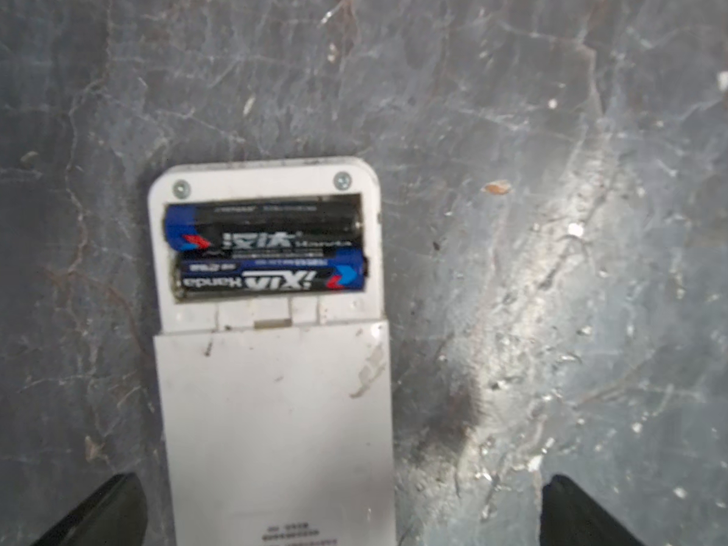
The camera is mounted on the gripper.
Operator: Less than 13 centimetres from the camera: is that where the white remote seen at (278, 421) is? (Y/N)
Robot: Y
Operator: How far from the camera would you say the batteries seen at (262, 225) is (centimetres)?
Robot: About 9.1 centimetres
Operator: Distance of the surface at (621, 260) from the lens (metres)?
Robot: About 0.119 metres
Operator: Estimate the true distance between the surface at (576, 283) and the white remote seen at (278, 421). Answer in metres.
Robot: About 0.088 metres
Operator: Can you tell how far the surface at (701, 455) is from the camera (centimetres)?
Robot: About 13.1 centimetres
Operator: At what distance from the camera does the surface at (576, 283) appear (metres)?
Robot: About 0.118 metres
